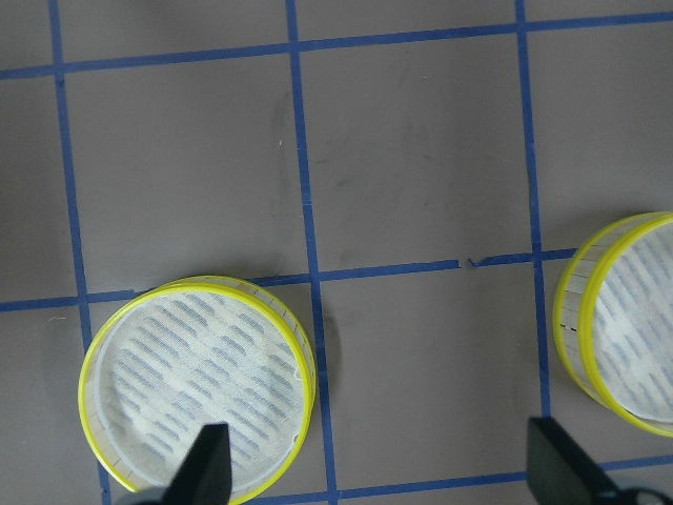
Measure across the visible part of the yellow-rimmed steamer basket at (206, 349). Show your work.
True size: about 22.1 cm
Opposite edges: (81, 371), (313, 400)
Apparent size = sqrt((313 - 81)^2 + (400 - 371)^2) = 234 px
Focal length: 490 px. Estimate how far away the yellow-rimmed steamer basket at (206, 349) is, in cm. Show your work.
Depth = focal length * true size / apparent size = 490 * 22.1 / 234 = 46.3 cm
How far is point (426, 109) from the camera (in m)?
0.51
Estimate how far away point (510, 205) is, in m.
0.52
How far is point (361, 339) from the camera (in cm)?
52.2
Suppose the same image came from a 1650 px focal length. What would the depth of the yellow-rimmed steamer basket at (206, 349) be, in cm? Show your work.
Depth = focal length * true size / apparent size = 1650 * 22.1 / 234 = 155.8 cm
